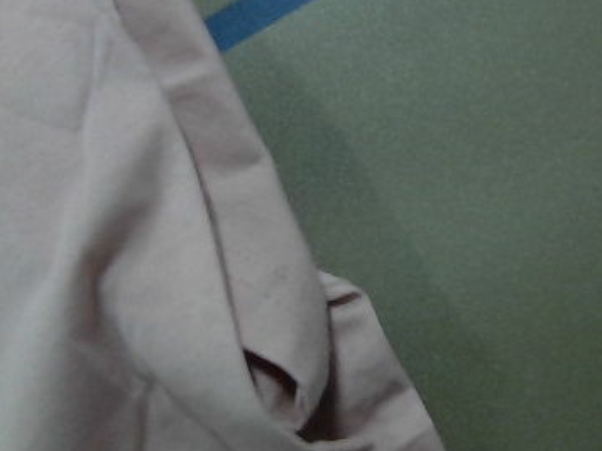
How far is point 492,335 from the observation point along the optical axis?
0.168 m

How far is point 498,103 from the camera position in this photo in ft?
0.579

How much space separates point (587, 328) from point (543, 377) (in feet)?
0.047

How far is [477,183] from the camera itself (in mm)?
174

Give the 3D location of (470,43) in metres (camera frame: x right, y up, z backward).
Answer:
(0.040, 0.043, -0.180)

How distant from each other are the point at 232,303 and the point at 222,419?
0.079 ft

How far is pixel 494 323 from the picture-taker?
6.64 inches

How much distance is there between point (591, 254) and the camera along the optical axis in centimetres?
16.7

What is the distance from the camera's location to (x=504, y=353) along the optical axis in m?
0.167

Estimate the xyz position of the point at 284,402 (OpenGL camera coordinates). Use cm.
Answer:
(-0.3, -3.7, -16.5)

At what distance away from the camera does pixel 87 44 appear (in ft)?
0.593

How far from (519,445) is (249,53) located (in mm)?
109

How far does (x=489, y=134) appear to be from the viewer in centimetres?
17.6

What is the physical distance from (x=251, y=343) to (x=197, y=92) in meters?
0.061

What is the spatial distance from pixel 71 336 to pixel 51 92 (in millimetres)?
56

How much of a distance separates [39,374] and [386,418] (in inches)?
2.89

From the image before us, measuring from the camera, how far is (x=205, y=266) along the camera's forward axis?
167mm

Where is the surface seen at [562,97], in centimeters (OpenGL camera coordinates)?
(5.9, 2.9, -17.4)
